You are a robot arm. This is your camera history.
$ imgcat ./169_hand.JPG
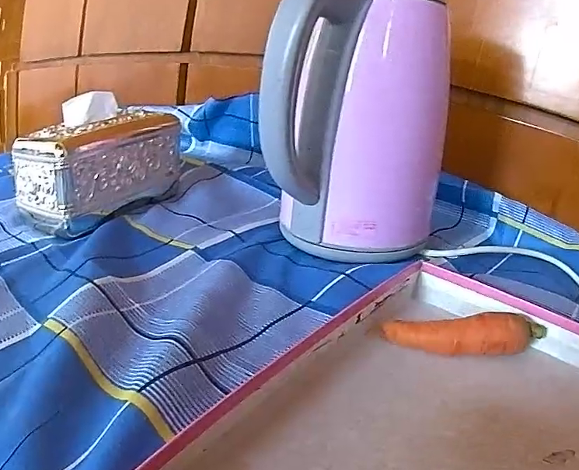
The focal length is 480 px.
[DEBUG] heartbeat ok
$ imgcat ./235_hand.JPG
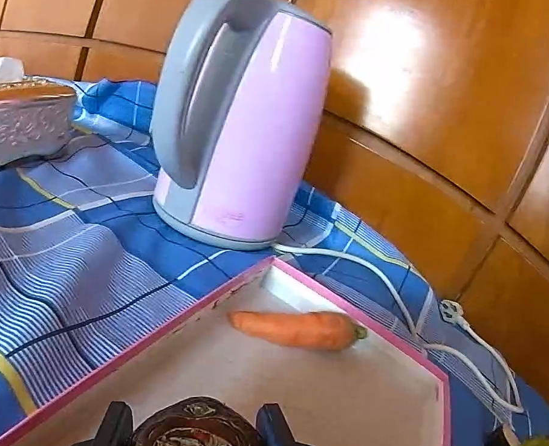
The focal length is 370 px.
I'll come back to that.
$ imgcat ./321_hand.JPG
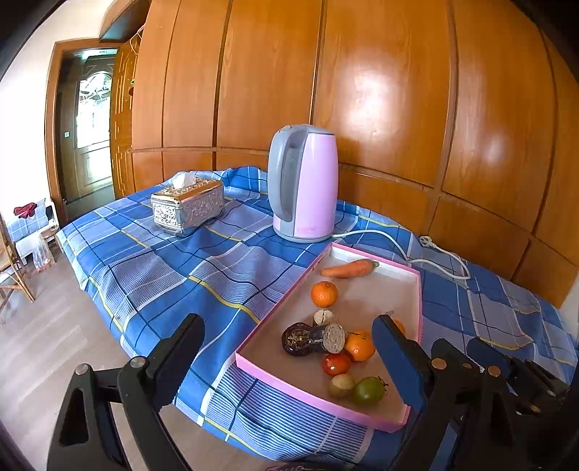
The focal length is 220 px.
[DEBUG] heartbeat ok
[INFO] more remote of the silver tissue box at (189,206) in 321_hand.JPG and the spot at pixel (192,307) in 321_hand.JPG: The silver tissue box at (189,206) in 321_hand.JPG.
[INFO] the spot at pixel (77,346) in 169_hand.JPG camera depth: 26.6 cm.
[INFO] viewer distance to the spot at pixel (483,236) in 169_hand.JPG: 50.8 cm.
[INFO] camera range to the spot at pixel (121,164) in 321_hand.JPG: 174.9 cm.
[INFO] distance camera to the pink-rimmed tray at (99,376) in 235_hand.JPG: 13.8 cm.
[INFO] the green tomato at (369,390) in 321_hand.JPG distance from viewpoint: 17.6 cm.
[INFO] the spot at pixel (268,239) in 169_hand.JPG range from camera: 44.8 cm.
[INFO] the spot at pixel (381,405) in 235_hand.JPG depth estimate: 24.9 cm.
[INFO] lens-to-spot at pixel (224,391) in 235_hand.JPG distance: 19.6 cm.
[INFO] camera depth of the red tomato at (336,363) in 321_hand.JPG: 21.3 cm.
